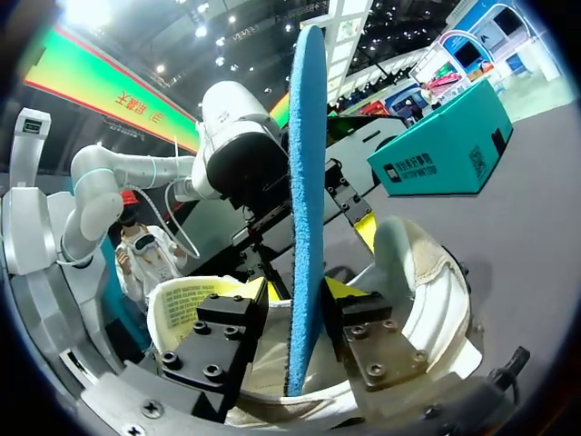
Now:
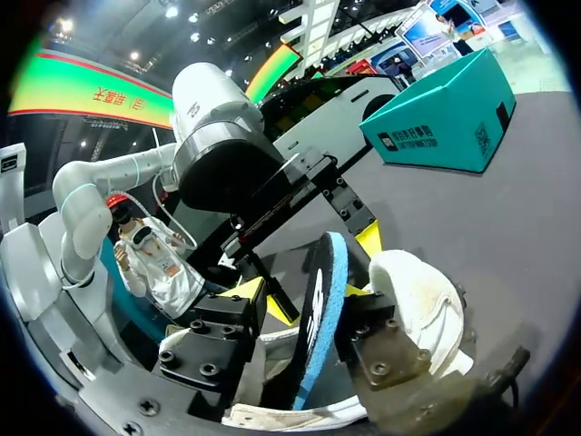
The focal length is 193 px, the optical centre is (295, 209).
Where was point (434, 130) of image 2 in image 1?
[433, 157]
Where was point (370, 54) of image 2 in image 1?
[385, 95]
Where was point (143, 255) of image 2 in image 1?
[143, 262]
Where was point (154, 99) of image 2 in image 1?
[174, 116]
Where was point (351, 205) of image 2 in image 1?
[351, 200]
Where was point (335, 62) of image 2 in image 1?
[350, 102]
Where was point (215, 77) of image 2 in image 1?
[243, 93]
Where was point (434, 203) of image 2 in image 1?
[432, 224]
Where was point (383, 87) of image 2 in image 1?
[394, 128]
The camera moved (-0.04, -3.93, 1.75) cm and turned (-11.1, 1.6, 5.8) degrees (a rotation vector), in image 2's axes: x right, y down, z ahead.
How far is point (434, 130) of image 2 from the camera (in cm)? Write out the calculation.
In image 1: (433, 157)
Lens distortion: too large to triangulate
Estimated depth ≈ 23.5 cm
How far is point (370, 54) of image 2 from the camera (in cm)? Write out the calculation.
In image 1: (385, 95)
Lens distortion: too large to triangulate
Estimated depth ≈ 512.2 cm
